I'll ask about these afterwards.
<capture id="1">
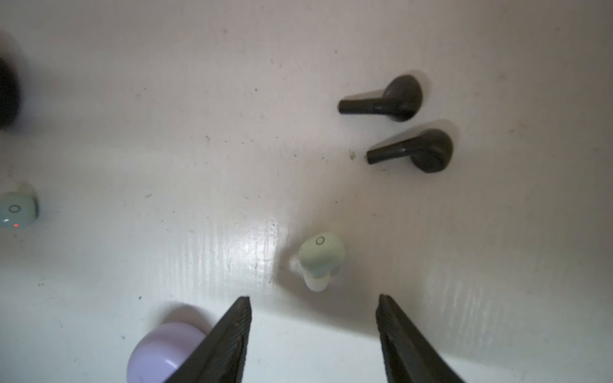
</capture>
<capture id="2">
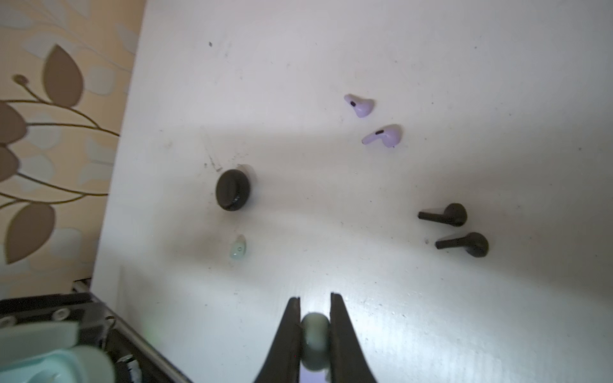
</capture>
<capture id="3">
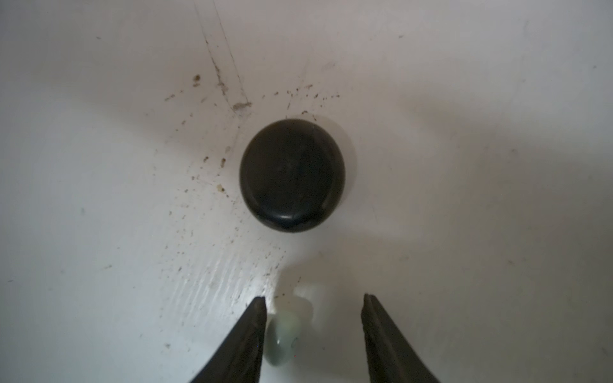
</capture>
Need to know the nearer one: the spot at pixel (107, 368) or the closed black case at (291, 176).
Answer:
closed black case at (291, 176)
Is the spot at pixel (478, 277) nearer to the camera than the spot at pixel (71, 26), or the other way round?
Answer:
spot at pixel (478, 277)
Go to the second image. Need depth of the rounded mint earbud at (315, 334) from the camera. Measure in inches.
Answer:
3.3
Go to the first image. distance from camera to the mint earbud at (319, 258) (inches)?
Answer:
3.9
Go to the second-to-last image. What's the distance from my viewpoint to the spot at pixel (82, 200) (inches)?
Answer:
18.9
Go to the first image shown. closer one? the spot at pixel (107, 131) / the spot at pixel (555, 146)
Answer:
spot at pixel (555, 146)
